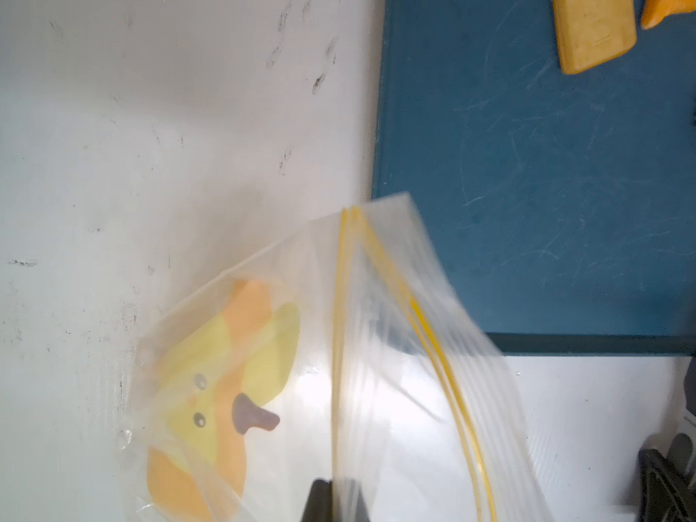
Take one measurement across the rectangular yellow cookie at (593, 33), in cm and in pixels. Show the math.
Actual span ≈ 3.8 cm
Endpoints: (557, 37), (635, 29)
Span in the image = √((635 - 557)² + (37 - 29)²) = 78 px
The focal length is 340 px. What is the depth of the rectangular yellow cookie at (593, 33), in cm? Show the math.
Distance from the camera = focal length × actual span / span in the image = 340 × 3.8 / 78 = 16.6 cm
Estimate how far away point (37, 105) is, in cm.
16.4
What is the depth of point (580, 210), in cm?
20.2
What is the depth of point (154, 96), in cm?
16.7
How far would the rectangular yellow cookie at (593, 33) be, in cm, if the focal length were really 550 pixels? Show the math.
Distance from the camera = focal length × actual span / span in the image = 550 × 3.8 / 78 = 26.8 cm
